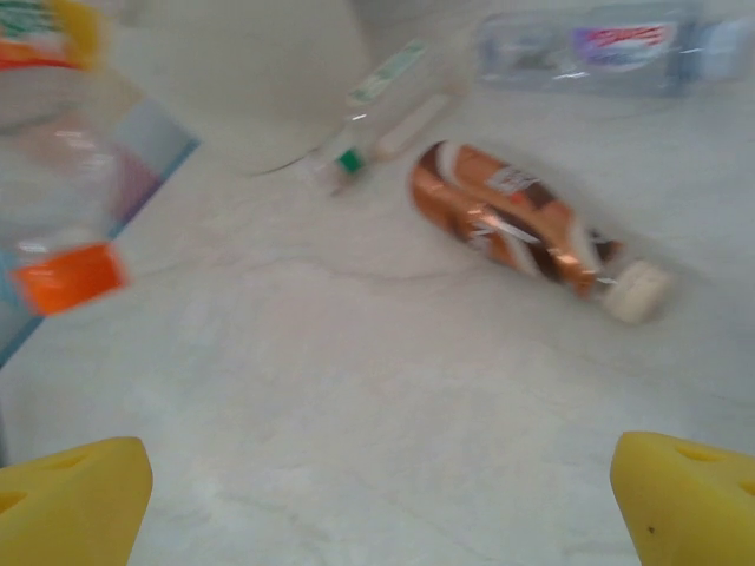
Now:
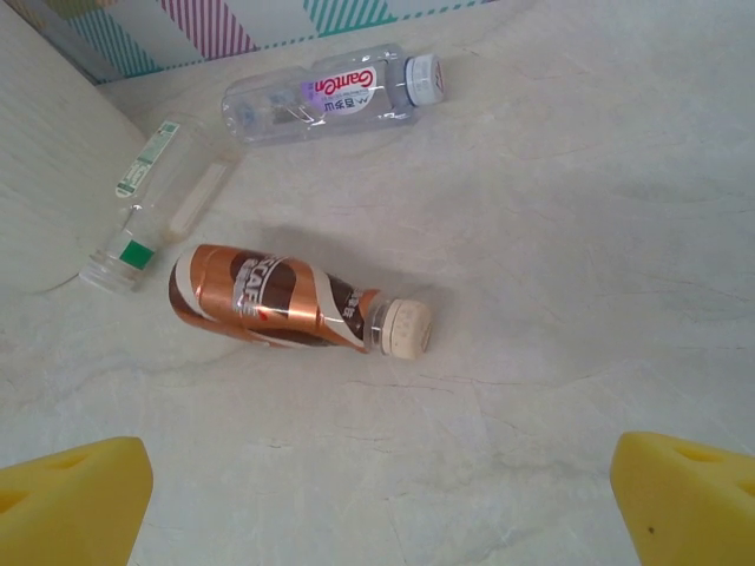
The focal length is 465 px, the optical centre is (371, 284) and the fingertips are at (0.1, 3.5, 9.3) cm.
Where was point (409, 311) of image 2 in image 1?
[654, 276]
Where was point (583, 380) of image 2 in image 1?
out of view
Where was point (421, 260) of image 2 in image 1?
[656, 243]
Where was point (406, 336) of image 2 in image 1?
[640, 298]
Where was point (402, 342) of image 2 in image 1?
[633, 303]
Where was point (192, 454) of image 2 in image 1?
[359, 355]
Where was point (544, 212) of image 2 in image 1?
out of view
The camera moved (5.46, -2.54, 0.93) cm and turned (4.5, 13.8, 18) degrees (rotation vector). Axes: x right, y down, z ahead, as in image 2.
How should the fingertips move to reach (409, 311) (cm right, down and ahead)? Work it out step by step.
In image 1: (654, 276)
Lens distortion: small
Without the rotation = (654, 276) rotated by (-4.5, -13.8, -18) degrees = (510, 250)
Shift in x = 510 - 409 = 101 px
Pixels from centre = 510 - 371 = 139 px
Depth = (focal length * move right - pixels from centre * move ahead) / shift = (465 * 5.46 - 139 * 0.93) / 101 = (2538.9 - 129.27) / 101 = 2409.63 / 101 = 23.9 cm
Right of the camera = (x - centre x) * depth / focal length = (409 - 371) * 23.9 / 465 = 2.0 cm
Down from the camera = (y - centre y) * depth / focal length = (311 - 284) * 23.9 / 465 = 1.4 cm
From the fingertips = (right, down, depth) - fingertips = (2.0, 1.4, 23.9) - (0.1, 3.5, 9.3) = (1.9, -2.1, 14.6) cm
Is that point where the fingertips would close? no
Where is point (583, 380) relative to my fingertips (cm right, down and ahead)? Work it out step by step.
In image 1: out of view, so can't triangulate
Depth: about 22.5 cm
Right of the camera = (x - centre x) * depth / focal length = (583 - 371) * 22.5 / 465 = 10.3 cm
Down from the camera = (y - centre y) * depth / focal length = (380 - 284) * 22.5 / 465 = 4.6 cm
From the fingertips = (right, down, depth) - fingertips = (10.3, 4.6, 22.5) - (0.1, 3.5, 9.3) = (10.2, 1.1, 13.2) cm
Is that point where the fingertips would close? no
